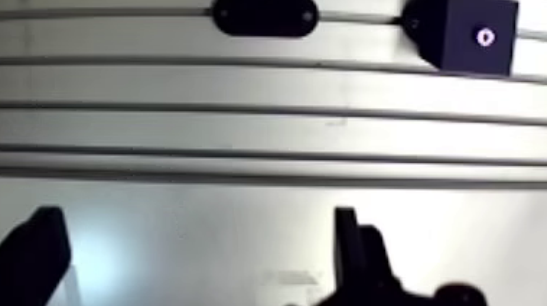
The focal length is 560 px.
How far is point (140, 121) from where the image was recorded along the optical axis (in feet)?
1.897

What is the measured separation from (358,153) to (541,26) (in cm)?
25.3

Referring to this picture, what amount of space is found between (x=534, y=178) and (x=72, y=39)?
1.799ft

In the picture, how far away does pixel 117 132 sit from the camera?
0.581 metres

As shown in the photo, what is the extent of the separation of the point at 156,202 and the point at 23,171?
0.162 meters

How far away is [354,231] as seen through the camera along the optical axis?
0.147 m

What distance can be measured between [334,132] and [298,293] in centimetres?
19.9

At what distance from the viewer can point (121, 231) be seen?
60.7 cm

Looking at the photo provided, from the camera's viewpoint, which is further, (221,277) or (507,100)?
(221,277)

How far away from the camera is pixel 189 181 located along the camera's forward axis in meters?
0.591

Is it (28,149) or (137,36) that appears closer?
(137,36)

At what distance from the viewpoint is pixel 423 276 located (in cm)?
63.5

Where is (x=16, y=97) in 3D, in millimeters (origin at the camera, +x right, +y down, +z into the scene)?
(-285, -62, 565)

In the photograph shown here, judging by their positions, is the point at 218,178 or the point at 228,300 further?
the point at 228,300

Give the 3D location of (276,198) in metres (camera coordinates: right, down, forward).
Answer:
(0.003, 0.049, 0.597)

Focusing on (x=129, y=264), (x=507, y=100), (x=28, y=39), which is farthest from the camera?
(x=129, y=264)

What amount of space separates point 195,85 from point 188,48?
0.131 feet

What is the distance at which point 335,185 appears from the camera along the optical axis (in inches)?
23.44

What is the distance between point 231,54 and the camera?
1.829 ft

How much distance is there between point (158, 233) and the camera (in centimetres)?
60.8

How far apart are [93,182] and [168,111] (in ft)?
0.378

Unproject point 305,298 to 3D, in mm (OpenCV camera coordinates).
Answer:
(37, 172, 641)

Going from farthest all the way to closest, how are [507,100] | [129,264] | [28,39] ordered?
1. [129,264]
2. [507,100]
3. [28,39]
